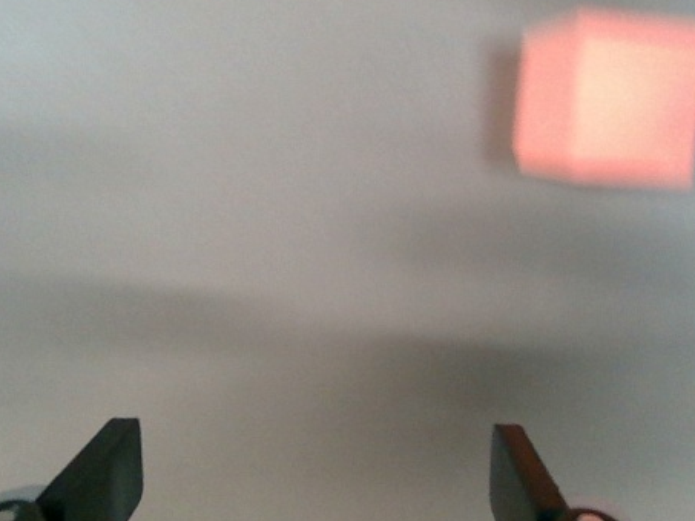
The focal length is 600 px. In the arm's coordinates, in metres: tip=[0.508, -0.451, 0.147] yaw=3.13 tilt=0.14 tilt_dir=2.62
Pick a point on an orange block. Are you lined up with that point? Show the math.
Orange block: pixel (614, 83)
Going straight down, the gripper lands at: (299, 303)
Offset right in the image ~ 0.131 m
Offset up in the image ~ 0.106 m
Image right, in the arm's axes = (cos(yaw), sin(yaw)) = (cos(3.13), sin(3.13)) = (-1.000, 0.012)
Image up, in the arm's axes = (-sin(yaw), cos(yaw)) = (-0.012, -1.000)
Move = offset right * image right + offset up * image up = 0.131 * (-1.000, 0.012) + 0.106 * (-0.012, -1.000) = (-0.132, -0.104) m
Target = tip + move = (0.508, -0.451) + (-0.132, -0.104) = (0.376, -0.555) m
Distance to move = sqrt((-0.132)**2 + (-0.104)**2) = 0.168 m
Lined up (within 0.02 m)? 0.168 >= 0.02, so no
